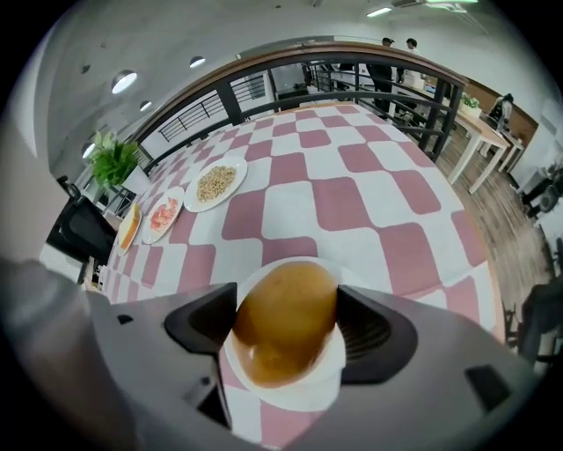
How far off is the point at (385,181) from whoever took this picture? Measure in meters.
Roughly 0.162 meters from the viewpoint.
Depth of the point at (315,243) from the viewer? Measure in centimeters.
It's about 14.3 centimeters away.
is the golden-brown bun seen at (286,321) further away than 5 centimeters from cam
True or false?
true
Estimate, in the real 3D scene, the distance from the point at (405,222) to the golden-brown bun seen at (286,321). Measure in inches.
Approximately 6.6 inches.
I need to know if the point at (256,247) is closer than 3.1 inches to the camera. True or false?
false
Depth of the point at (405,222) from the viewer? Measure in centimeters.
The depth is 12.7 centimeters.
